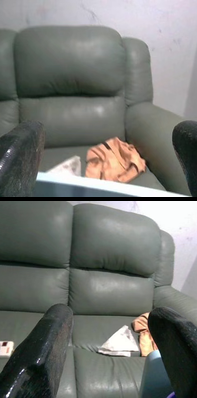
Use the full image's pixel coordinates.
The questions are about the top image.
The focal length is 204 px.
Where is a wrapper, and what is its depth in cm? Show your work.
Pixel: (114, 160)
Endpoints: (87, 155), (146, 163)
Apparent span = √((146 - 87)² + (163 - 155)²) = 60 px
Physical span ≈ 24.1 cm
Distance from the camera = focal length × physical span / apparent span = 204 × 24.1 / 60 = 81.9 cm
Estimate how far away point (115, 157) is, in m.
0.842
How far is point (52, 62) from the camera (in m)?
0.923
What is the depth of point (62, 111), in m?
0.954
